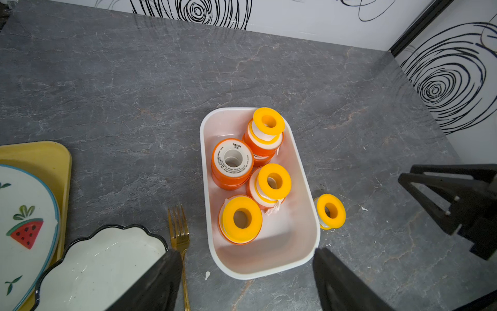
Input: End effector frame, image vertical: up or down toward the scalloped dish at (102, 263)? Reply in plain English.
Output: Per the wrist feed, pointing the jaws at the scalloped dish at (102, 263) needs a move down.
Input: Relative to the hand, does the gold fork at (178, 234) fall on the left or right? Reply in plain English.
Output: To bring the tool in line with the gold fork at (178, 234), nudge it left.
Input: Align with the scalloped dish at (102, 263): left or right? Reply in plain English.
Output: The side of the gripper that the scalloped dish at (102, 263) is on is the left.
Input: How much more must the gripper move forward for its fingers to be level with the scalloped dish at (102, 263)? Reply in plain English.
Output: Along the tool axis, the scalloped dish at (102, 263) sits beyond the tool tip by 3 inches.
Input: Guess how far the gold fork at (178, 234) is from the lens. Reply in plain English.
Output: The depth of the gold fork at (178, 234) is 10 inches.
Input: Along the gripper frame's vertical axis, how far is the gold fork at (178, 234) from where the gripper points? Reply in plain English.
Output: For the arm to point straight at the gold fork at (178, 234), its up/down shift in the gripper frame is 5 inches down.
